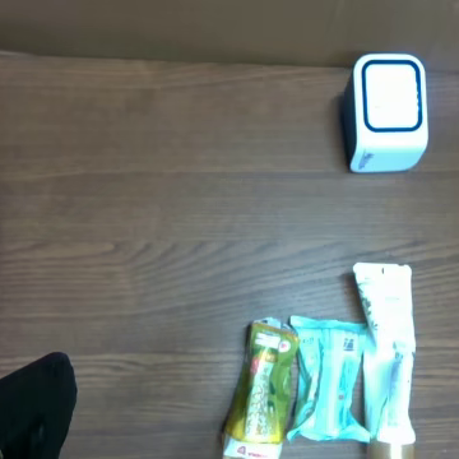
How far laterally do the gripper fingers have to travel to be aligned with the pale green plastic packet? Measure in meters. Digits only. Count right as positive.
0.051

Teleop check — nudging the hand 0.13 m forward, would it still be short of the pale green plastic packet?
yes

